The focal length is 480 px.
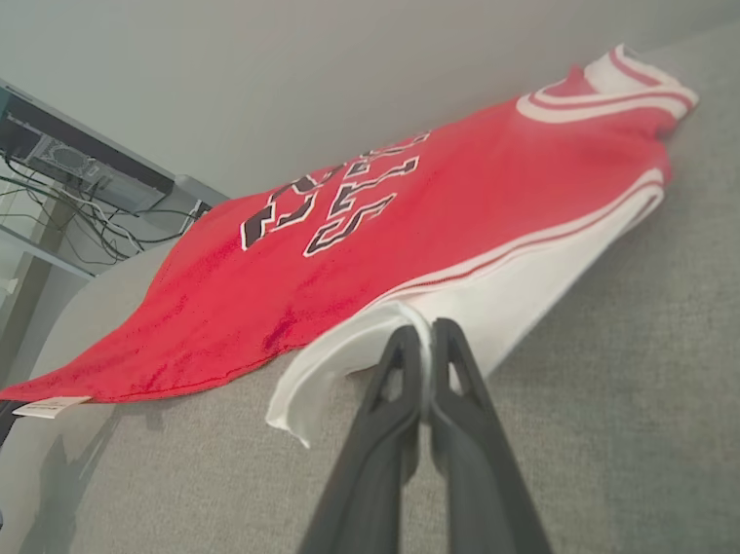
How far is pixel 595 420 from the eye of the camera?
0.16 metres

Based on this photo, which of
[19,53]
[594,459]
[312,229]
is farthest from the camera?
[19,53]

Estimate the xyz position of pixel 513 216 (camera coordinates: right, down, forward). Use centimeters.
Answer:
(5.7, -2.4, 18.7)

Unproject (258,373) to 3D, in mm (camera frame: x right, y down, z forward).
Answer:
(-61, 54, 282)

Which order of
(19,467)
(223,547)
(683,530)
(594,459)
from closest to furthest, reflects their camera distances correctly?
(683,530)
(594,459)
(223,547)
(19,467)

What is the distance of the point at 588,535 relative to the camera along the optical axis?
0.489 feet

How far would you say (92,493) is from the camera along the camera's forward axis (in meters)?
0.34

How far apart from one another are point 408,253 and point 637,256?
0.10 metres

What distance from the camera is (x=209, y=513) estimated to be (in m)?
0.26

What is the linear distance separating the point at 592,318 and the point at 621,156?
0.207 ft

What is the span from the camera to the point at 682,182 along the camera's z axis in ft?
0.57

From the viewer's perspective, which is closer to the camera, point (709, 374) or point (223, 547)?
point (709, 374)

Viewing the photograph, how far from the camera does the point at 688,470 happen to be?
138 mm

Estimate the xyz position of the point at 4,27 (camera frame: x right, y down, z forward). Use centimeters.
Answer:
(-42.8, -29.3, 58.3)

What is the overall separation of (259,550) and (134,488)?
0.12 metres

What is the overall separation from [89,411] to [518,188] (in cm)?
36.7

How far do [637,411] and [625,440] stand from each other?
0.41 inches

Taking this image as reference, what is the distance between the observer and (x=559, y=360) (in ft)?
0.58

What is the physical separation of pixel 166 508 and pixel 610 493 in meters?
0.24

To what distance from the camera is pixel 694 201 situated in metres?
0.17

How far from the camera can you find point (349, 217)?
267mm

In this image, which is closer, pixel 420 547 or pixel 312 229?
pixel 420 547

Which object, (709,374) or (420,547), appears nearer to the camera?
(709,374)
